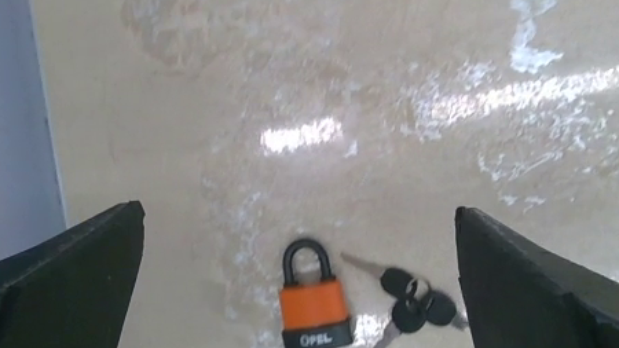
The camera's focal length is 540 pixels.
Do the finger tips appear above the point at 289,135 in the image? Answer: No.
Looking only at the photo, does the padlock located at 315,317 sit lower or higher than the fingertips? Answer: Lower.
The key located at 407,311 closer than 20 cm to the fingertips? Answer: No.
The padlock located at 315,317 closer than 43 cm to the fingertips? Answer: Yes.
